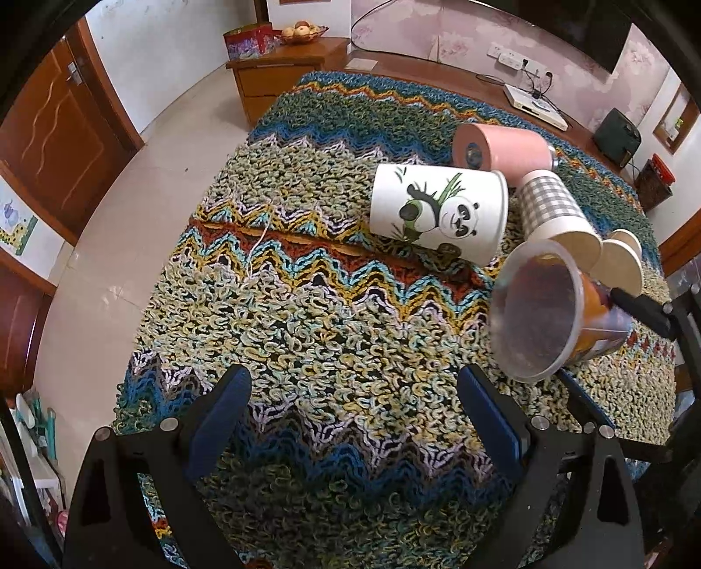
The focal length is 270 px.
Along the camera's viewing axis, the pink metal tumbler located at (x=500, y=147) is 18.4cm out.
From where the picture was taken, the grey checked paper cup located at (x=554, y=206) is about 15.8cm away.
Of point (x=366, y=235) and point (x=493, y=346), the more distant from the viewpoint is point (x=366, y=235).
